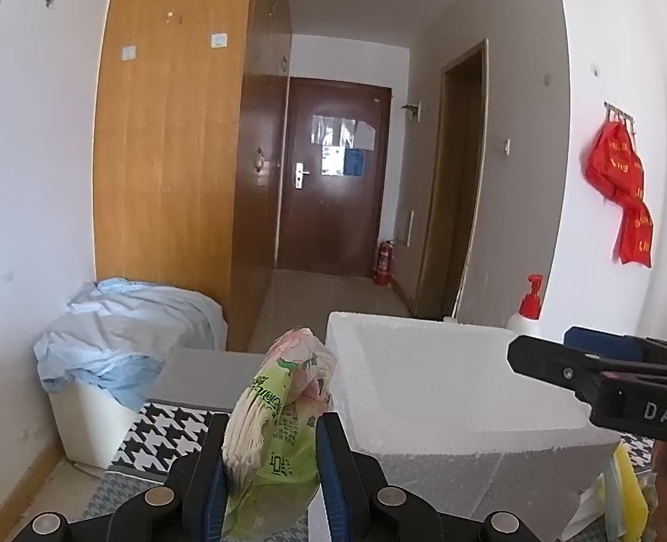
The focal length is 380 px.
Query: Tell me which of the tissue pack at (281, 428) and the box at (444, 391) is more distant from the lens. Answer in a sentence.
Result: In terms of distance to the camera, between the tissue pack at (281, 428) and the box at (444, 391) the larger belongs to the box.
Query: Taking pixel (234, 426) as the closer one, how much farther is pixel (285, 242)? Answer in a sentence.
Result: Pixel (285, 242) is more remote from the camera than pixel (234, 426) by 3.822 m.
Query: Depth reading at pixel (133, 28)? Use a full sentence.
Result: The distance from the camera to pixel (133, 28) comes out to 1.124 m.
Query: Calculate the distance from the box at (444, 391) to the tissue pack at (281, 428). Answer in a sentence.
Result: The vector from the box at (444, 391) to the tissue pack at (281, 428) has a length of 0.252 m.
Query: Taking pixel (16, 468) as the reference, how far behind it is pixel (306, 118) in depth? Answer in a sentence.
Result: The camera's distance to pixel (306, 118) is greater than its distance to pixel (16, 468) by 2.876 m.
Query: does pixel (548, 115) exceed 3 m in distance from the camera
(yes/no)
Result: No
